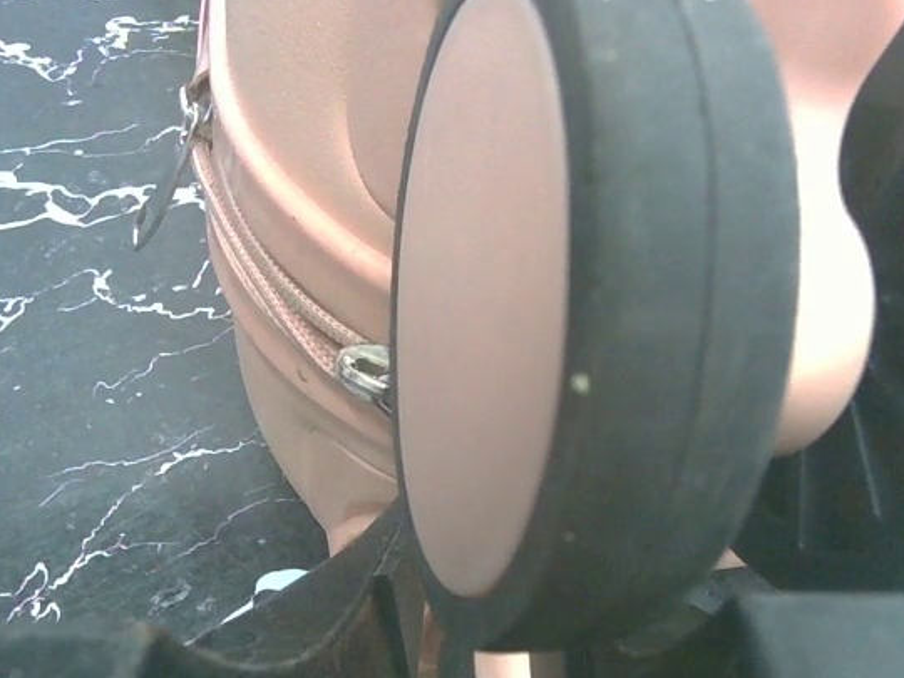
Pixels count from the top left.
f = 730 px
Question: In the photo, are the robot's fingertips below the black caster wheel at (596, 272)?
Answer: yes

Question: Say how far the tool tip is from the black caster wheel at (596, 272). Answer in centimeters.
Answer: 10.1

